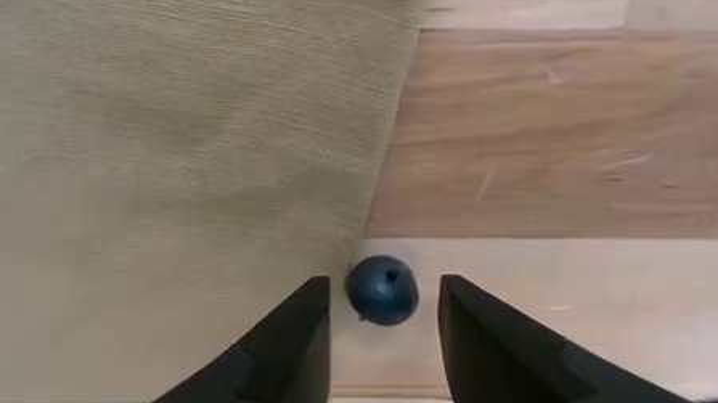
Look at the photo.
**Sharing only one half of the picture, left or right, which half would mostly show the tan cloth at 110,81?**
left

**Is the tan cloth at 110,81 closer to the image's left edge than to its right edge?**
yes

